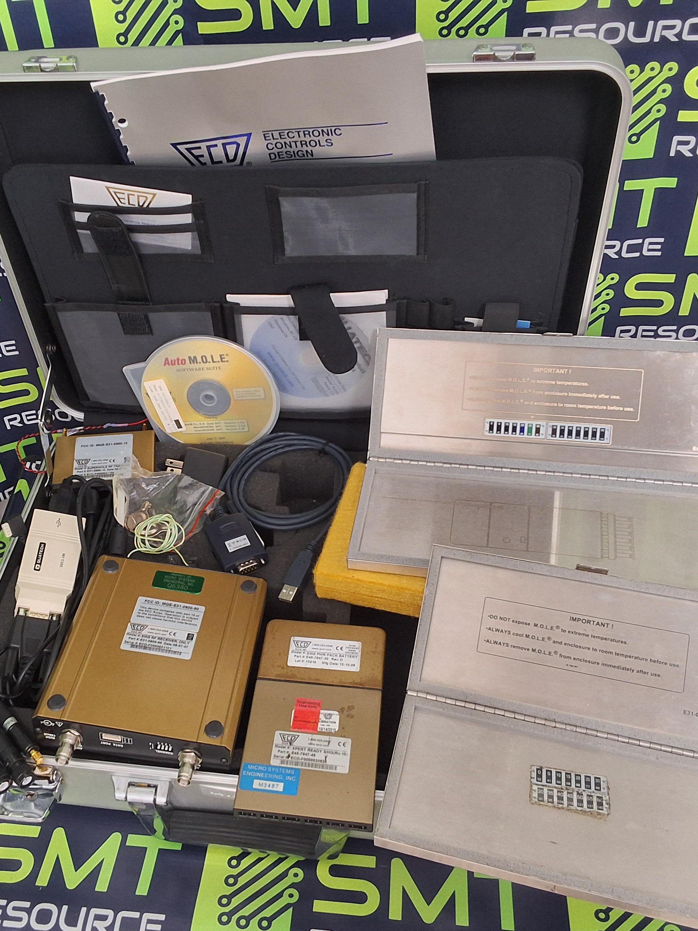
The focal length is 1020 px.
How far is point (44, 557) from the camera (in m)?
0.757
